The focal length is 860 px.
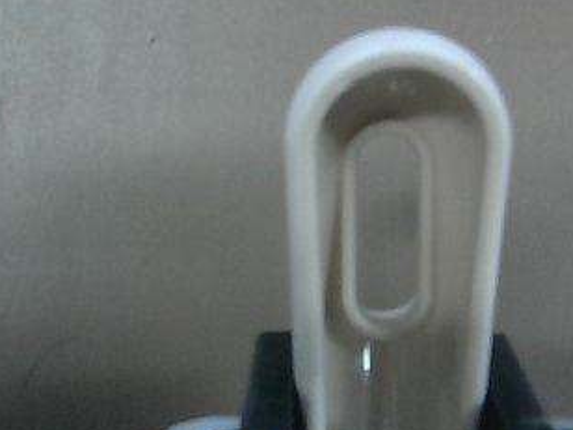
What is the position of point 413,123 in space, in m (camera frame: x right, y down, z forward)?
(0.021, -0.015, 0.143)

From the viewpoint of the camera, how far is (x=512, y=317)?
0.23m

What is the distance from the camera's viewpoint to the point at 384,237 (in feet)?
0.75

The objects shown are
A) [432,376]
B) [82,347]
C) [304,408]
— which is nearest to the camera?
[304,408]

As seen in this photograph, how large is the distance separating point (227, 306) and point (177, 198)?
0.101ft

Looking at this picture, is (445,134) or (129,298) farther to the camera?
(129,298)

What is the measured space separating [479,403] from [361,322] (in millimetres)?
28

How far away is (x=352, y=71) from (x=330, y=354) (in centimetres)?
5.6

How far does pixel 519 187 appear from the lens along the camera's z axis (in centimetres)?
22.5

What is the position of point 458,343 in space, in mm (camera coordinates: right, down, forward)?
(29, 22, 145)

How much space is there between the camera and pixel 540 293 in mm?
225

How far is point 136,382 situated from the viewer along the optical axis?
223 mm

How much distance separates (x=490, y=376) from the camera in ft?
0.46

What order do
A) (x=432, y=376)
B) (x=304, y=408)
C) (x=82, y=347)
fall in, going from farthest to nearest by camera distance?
(x=82, y=347)
(x=432, y=376)
(x=304, y=408)

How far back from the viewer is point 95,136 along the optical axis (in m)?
0.22

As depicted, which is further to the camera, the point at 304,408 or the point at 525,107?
the point at 525,107

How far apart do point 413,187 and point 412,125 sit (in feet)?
0.28

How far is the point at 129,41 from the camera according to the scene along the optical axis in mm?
224

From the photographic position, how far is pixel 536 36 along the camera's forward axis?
22.5 cm

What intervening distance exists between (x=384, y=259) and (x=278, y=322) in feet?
0.11

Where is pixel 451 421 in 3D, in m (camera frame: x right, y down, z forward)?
(0.028, 0.035, 0.146)

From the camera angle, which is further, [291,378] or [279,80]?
[279,80]

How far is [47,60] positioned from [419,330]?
12.5cm
